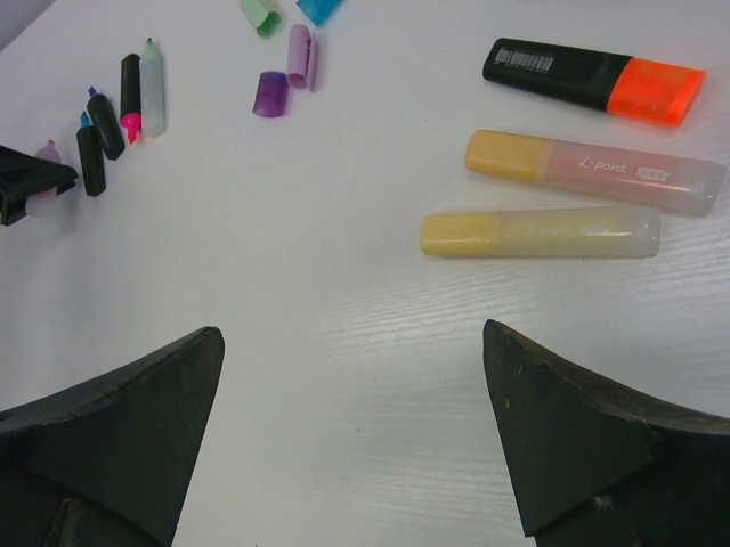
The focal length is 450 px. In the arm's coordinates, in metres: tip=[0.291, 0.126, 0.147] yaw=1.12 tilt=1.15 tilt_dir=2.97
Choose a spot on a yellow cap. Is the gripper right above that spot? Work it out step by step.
Yellow cap: pixel (495, 153)
Where the gripper would land: (475, 346)
Gap right in the image ≈ 0.025 m
Gap up in the image ≈ 0.100 m
Image right, in the arm's axes = (cos(yaw), sin(yaw)) = (cos(1.12), sin(1.12)) = (0.436, 0.900)
Image up, in the arm's axes = (-sin(yaw), cos(yaw)) = (-0.900, 0.436)
Move = gap right × image right + gap up × image up = 0.025 × (0.436, 0.900) + 0.100 × (-0.900, 0.436) = (-0.079, 0.066) m
Target = tip + move = (0.291, 0.126) + (-0.079, 0.066) = (0.212, 0.192) m
Length of the move = √((-0.079)² + 0.066²) = 0.103 m
Lined up (within 0.02 m)? 0.103 ≥ 0.02, so no
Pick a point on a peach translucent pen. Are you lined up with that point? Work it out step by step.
Peach translucent pen: pixel (680, 185)
Where the gripper would land: (475, 346)
Gap right in the image ≈ 0.103 m
Gap up in the image ≈ 0.065 m
Image right, in the arm's axes = (cos(yaw), sin(yaw)) = (cos(1.12), sin(1.12)) = (0.436, 0.900)
Image up, in the arm's axes = (-sin(yaw), cos(yaw)) = (-0.900, 0.436)
Move = gap right × image right + gap up × image up = 0.103 × (0.436, 0.900) + 0.065 × (-0.900, 0.436) = (-0.014, 0.121) m
Target = tip + move = (0.291, 0.126) + (-0.014, 0.121) = (0.277, 0.247) m
Length of the move = √((-0.014)² + 0.121²) = 0.122 m
Lined up (within 0.02 m)? 0.122 ≥ 0.02, so no
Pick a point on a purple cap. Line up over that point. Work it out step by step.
Purple cap: pixel (269, 105)
Where the gripper would land: (475, 346)
Gap right in the image ≈ -0.139 m
Gap up in the image ≈ 0.184 m
Image right, in the arm's axes = (cos(yaw), sin(yaw)) = (cos(1.12), sin(1.12)) = (0.436, 0.900)
Image up, in the arm's axes = (-sin(yaw), cos(yaw)) = (-0.900, 0.436)
Move = gap right × image right + gap up × image up = -0.139 × (0.436, 0.900) + 0.184 × (-0.900, 0.436) = (-0.226, -0.045) m
Target = tip + move = (0.291, 0.126) + (-0.226, -0.045) = (0.065, 0.081) m
Length of the move = √((-0.226)² + (-0.045)²) = 0.230 m
Lined up before the move (within 0.02 m)? 0.230 ≥ 0.02, so no
